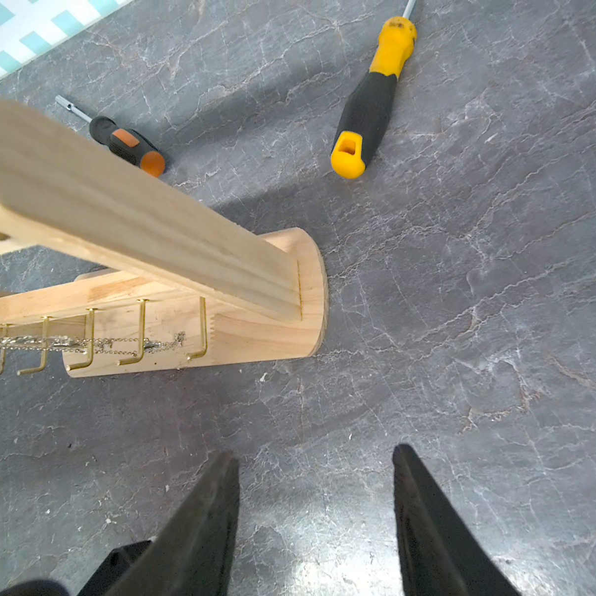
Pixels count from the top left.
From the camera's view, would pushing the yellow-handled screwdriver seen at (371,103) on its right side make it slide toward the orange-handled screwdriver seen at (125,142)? yes
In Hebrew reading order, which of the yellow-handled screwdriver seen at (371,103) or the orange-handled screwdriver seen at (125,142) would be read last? the orange-handled screwdriver
